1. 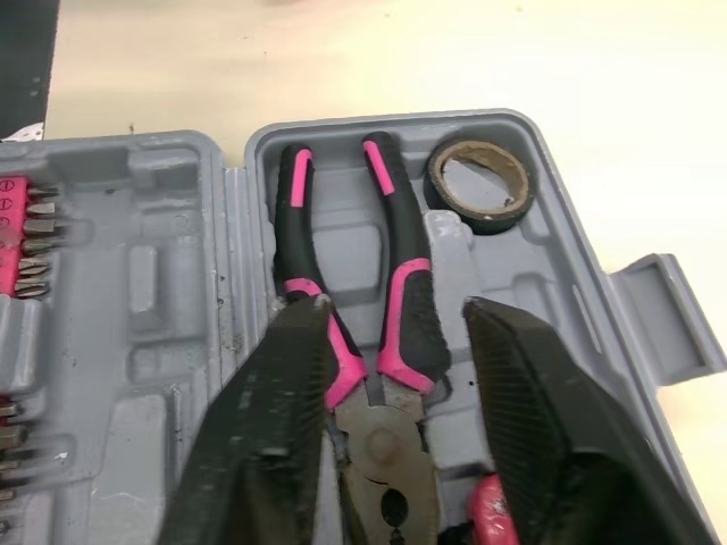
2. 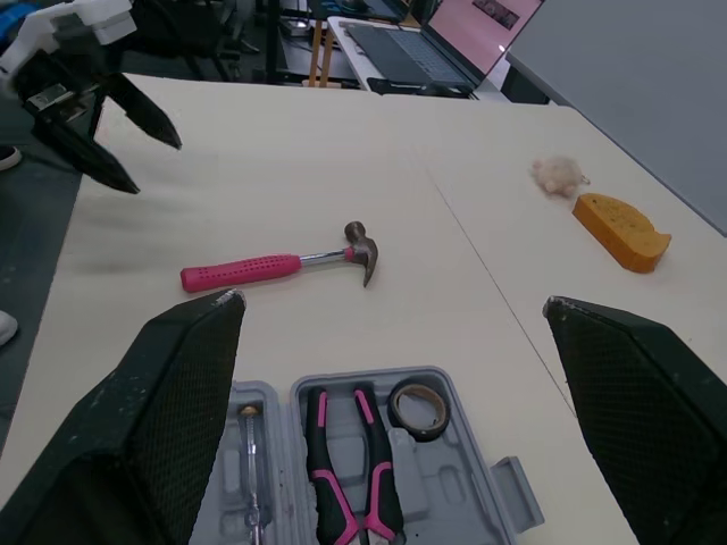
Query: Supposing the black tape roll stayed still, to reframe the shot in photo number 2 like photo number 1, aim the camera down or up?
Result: down
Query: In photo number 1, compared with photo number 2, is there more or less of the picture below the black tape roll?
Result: more
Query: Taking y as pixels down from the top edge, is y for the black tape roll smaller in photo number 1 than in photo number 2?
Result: yes
